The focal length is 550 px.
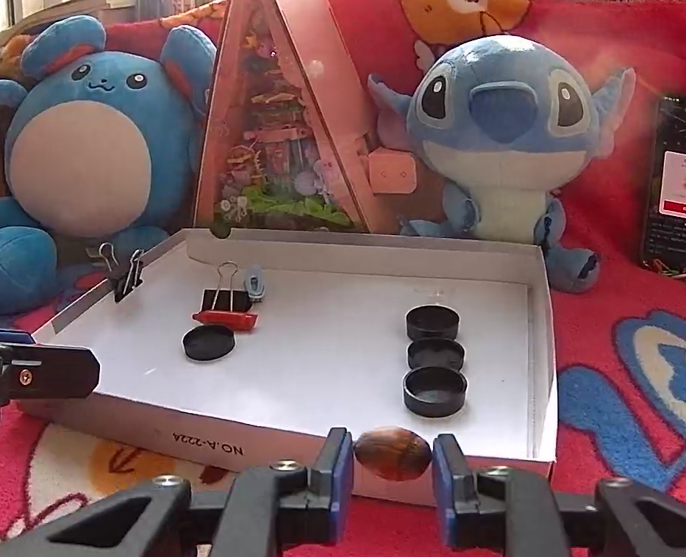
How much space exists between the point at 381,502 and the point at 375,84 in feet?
1.197

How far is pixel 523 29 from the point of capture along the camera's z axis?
44.6 centimetres

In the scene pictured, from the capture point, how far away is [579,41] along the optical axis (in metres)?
0.430

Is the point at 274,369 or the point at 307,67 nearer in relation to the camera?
the point at 274,369

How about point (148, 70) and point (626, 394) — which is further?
point (148, 70)

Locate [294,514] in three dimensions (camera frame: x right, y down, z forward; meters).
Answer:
(-0.009, 0.042, 0.091)

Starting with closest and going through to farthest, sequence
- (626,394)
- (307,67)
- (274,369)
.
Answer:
(626,394), (274,369), (307,67)

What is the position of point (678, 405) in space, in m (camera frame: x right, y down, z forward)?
(0.184, 0.069, 0.255)

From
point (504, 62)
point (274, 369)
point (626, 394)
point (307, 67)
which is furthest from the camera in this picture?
point (307, 67)

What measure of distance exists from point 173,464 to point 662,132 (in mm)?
454

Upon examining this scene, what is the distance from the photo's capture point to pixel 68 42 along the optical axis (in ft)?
1.415

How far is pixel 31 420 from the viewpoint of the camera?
0.285 metres

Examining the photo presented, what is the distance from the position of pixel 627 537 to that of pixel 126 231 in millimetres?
492

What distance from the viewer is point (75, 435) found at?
0.272m

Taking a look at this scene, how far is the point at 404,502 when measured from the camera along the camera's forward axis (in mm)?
222

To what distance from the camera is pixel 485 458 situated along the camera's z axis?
19.9 cm

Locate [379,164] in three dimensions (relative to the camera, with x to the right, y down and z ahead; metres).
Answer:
(0.029, -0.094, 0.442)

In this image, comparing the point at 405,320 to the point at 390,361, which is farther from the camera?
the point at 405,320

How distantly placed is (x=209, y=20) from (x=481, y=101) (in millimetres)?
305

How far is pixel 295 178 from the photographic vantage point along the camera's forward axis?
45.1 cm

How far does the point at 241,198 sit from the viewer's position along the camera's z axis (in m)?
0.466

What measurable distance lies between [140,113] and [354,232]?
218mm

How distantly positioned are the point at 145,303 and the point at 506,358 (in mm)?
266
